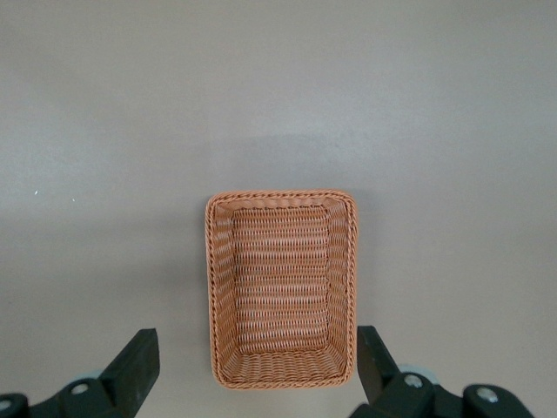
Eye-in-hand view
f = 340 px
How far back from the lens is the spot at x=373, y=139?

Roughly 58.3 cm.

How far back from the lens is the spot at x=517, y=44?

Roughly 56.5 cm.

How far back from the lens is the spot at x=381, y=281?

Roughly 61.4 cm.

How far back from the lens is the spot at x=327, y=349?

Roughly 61.9 cm.

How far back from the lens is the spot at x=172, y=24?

Roughly 55.5 cm.

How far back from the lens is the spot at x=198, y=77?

Roughly 56.6 cm.

